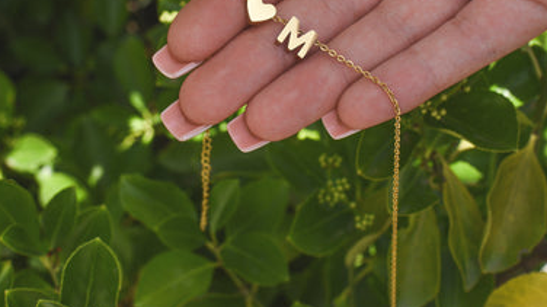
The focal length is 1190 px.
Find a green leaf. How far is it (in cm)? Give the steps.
Pixel: (515, 210)
Edge pixels: (499, 271), (533, 138)
Size in the image = √((533 − 499)² + (271 − 138)²) = 137 px
Actual size ≈ 4.1 cm
Depth = focal length × actual size / size in the image = 1190 × 4.1 / 137 = 35.6 cm
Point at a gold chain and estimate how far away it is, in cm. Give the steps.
Pixel: (205, 178)
Edge pixels: (204, 230), (207, 130)
Size in the image = √((207 − 204)² + (230 − 130)²) = 100 px
Actual size ≈ 3.1 cm
Depth = focal length × actual size / size in the image = 1190 × 3.1 / 100 = 36.9 cm
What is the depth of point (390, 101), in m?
0.327
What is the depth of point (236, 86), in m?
0.334
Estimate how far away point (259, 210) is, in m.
0.382
